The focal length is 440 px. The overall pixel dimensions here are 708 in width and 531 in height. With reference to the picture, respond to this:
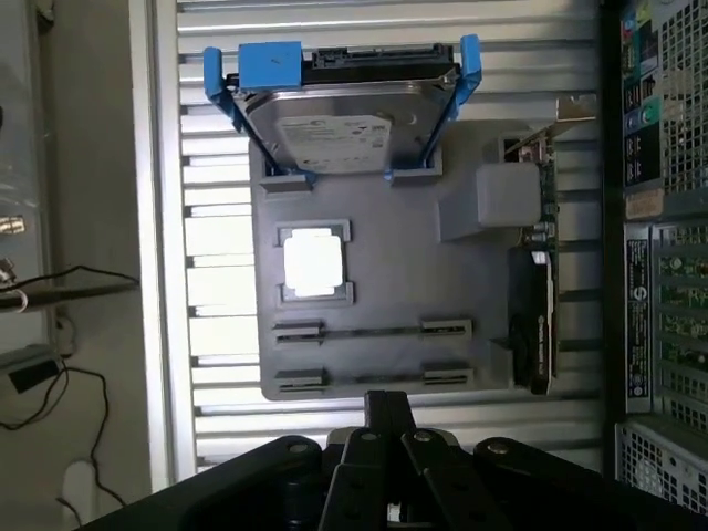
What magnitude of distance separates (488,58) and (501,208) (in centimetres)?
20.8

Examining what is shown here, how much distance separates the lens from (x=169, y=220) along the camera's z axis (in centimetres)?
34.5

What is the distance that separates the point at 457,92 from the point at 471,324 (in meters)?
0.17

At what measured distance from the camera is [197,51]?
343 mm

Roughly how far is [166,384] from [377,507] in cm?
31.8

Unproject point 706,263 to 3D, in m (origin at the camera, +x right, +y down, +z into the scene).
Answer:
(0.223, -0.004, 0.271)

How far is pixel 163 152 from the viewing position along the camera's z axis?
1.143 feet

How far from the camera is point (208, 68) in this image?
17.5 centimetres

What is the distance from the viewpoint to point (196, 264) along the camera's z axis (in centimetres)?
34.7

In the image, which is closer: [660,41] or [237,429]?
[660,41]

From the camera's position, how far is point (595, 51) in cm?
33.6

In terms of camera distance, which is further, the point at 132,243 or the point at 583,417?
the point at 132,243

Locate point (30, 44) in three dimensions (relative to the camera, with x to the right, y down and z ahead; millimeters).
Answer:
(-840, -588, 1122)

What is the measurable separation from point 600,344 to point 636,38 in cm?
22.6

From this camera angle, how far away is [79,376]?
4.106ft

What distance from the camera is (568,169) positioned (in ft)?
1.12

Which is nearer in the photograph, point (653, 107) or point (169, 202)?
point (653, 107)

